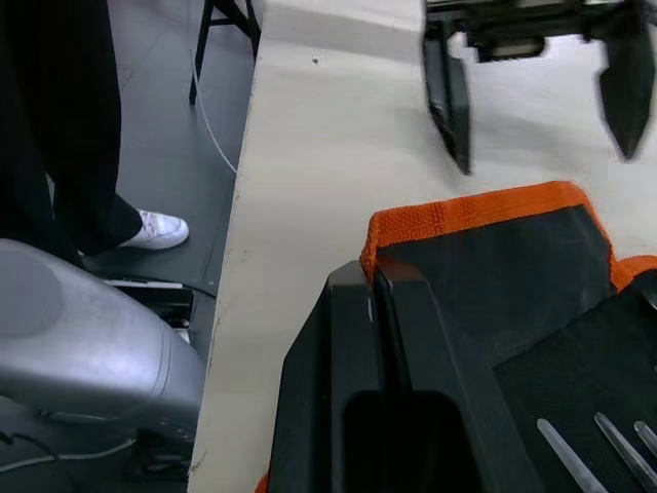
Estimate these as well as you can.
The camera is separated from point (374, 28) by 11 inches.
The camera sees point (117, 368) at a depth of 13 inches.
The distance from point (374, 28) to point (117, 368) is 13 inches.
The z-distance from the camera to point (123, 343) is 13 inches.
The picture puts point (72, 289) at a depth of 13 inches.
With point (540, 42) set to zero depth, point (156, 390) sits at 6 inches.
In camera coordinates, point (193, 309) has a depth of 35 inches.
